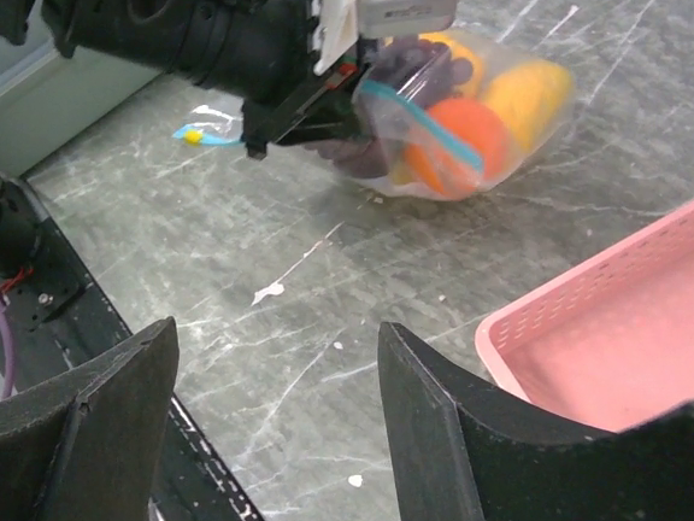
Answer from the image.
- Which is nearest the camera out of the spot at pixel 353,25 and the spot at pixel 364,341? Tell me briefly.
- The spot at pixel 353,25.
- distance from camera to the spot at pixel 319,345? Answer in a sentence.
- I'd estimate 44.5cm.
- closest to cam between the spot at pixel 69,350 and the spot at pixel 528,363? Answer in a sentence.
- It's the spot at pixel 528,363.
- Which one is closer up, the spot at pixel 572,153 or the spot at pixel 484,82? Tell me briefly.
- Looks like the spot at pixel 484,82.
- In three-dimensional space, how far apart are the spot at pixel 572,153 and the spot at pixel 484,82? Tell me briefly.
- approx 12.6cm
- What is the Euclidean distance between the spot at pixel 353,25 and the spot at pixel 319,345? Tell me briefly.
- 27.8cm or so.
